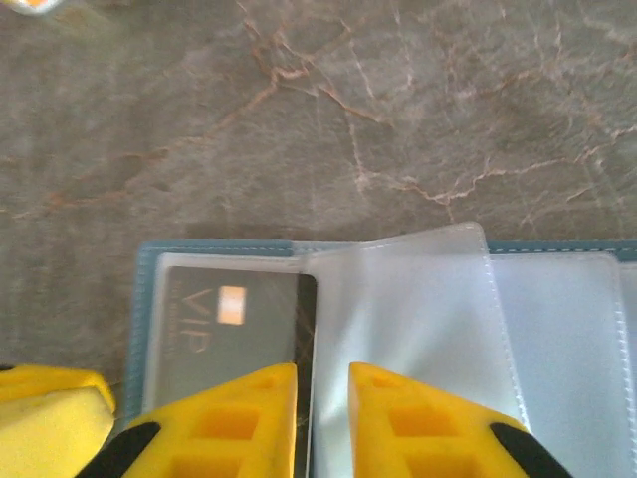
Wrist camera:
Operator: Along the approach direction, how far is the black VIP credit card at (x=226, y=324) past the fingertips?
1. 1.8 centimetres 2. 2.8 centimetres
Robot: 2
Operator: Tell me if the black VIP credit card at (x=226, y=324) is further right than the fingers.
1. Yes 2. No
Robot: 2
